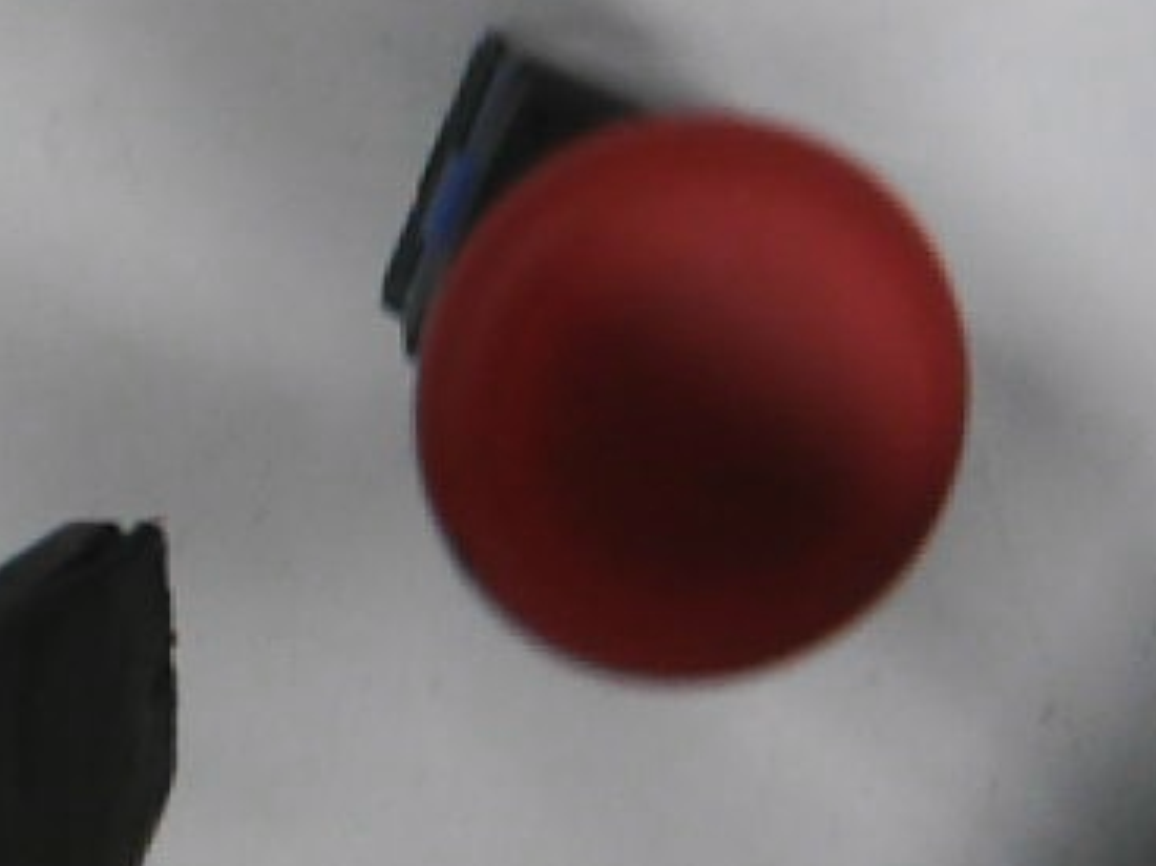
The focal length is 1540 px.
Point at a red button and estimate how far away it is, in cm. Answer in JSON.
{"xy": [691, 395], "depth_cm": 10.2}
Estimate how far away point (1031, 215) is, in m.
0.185
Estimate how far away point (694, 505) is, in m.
0.104
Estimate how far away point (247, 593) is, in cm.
17.8
